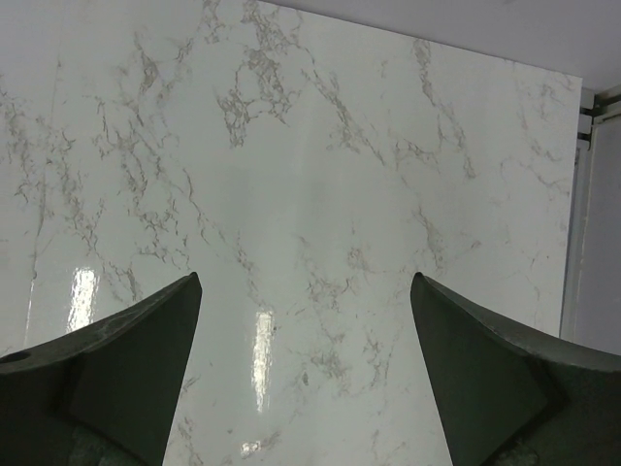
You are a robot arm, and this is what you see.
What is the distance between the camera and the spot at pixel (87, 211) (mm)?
317 mm

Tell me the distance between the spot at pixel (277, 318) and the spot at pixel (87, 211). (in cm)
18.7 cm

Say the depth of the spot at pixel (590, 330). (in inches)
17.7 in

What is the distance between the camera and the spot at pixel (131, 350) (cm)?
9.4 cm

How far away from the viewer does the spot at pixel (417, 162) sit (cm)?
37.8 cm

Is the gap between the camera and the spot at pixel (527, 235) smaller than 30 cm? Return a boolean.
false

